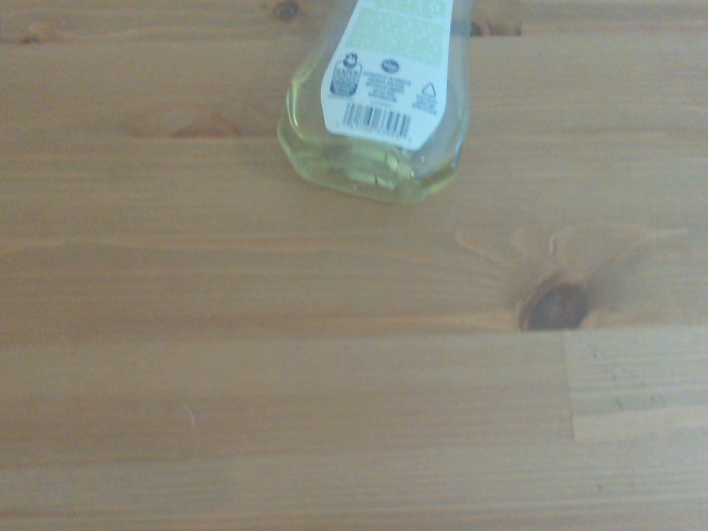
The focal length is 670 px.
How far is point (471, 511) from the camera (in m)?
0.27
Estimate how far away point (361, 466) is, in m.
0.27
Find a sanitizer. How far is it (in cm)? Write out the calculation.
Location: (372, 126)
Edge pixels: (287, 96), (468, 103)
Size in the image = √((468 - 287)² + (103 - 96)²) = 181 px
Physical size ≈ 7.4 cm
Distance = focal length × physical size / size in the image = 670 × 7.4 / 181 = 27.4 cm
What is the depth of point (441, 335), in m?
0.28
